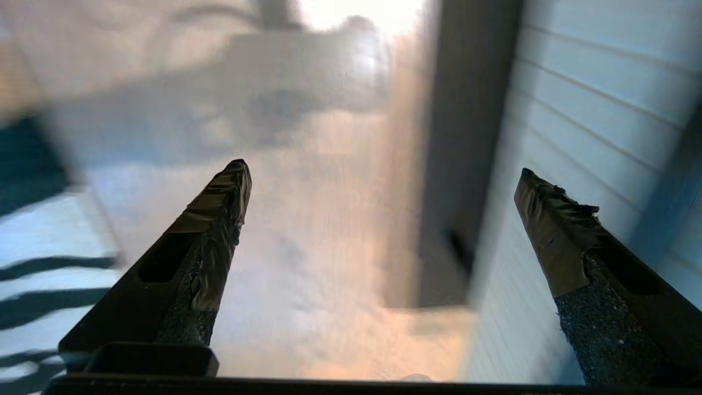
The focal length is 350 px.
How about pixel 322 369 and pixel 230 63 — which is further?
pixel 322 369

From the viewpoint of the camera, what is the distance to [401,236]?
1.571 feet

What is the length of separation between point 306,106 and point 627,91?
28.3 cm

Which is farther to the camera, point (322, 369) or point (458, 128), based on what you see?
point (322, 369)

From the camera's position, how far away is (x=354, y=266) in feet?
1.647

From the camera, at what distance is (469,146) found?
417 mm

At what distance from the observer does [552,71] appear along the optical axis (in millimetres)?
227

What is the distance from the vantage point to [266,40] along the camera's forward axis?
13.46 inches

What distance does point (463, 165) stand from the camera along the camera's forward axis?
430mm

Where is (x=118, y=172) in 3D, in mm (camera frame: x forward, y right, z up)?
(399, -268, 29)

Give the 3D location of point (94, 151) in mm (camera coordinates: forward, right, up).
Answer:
(383, -285, 52)

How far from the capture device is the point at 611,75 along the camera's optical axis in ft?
0.568

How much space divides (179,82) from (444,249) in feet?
1.266

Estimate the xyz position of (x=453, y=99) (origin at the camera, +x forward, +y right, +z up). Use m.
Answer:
(0.386, 0.110, 0.108)

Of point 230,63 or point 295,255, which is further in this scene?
point 295,255

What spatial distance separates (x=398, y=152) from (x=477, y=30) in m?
0.148

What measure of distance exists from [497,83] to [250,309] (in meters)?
0.454

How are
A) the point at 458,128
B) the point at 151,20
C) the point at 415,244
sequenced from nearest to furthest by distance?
the point at 151,20 → the point at 458,128 → the point at 415,244

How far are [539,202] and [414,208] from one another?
0.345 meters

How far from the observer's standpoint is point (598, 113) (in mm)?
185

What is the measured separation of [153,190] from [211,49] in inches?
7.18

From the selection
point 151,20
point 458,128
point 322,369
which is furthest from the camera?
point 322,369

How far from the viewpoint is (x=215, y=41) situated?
0.339 metres
